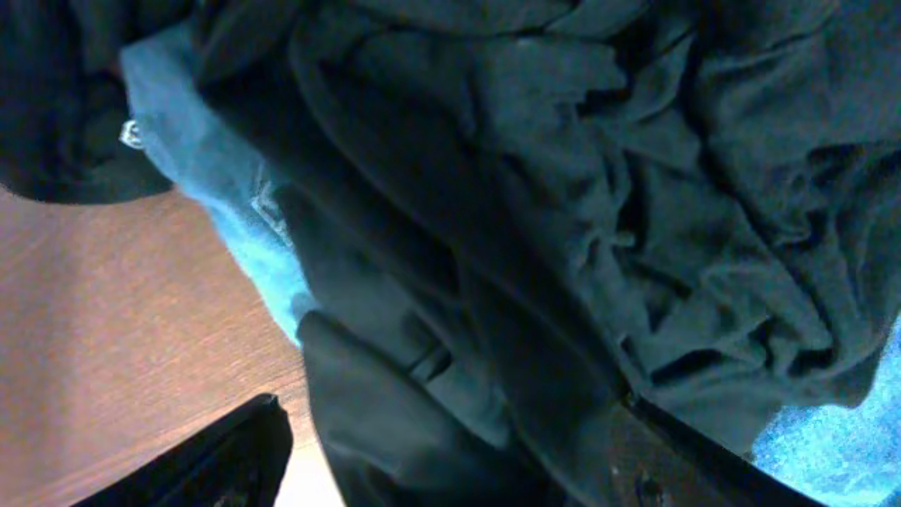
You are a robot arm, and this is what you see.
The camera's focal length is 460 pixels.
[request] if the hand moves 2 centimeters straight ahead, does it still fall short of the dark fabric located at (586, 199)
[reply] yep
[request] Gripper needs to face the dark fabric located at (586, 199). What's the shift across and up/down, in centimeters? Roughly is fine.
[reply] right 4 centimeters, then up 3 centimeters
